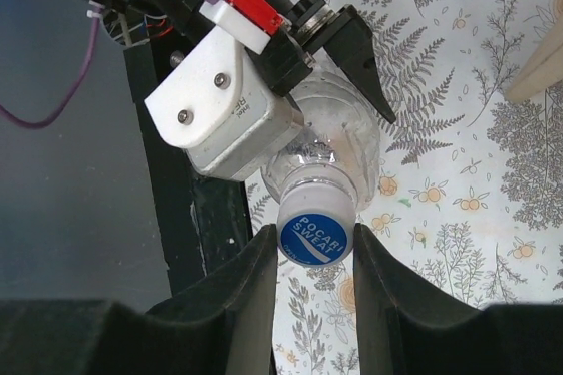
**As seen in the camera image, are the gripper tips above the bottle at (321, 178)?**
no

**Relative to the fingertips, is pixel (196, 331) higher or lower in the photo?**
lower

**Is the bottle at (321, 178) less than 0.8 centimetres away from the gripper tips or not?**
no

